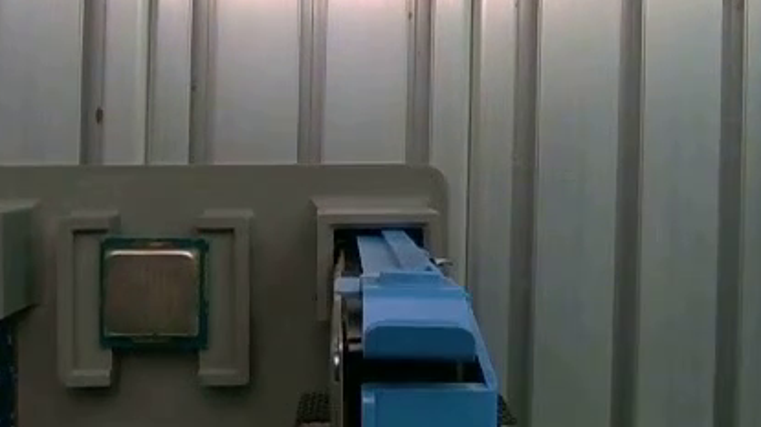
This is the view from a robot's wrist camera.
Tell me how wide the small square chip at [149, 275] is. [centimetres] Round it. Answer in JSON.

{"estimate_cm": 3}

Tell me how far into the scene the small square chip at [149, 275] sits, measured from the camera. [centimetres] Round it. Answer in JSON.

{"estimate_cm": 25}

